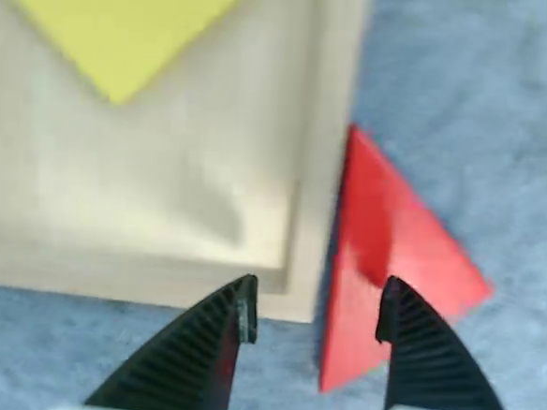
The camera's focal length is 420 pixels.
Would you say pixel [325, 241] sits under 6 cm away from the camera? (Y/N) N
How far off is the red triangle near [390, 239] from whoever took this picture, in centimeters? 12.7 cm
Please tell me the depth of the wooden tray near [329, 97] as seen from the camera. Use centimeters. 11.0 cm
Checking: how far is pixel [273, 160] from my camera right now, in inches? 4.9 in
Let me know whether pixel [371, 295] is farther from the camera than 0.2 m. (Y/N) N
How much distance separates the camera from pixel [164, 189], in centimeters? 12.9 cm
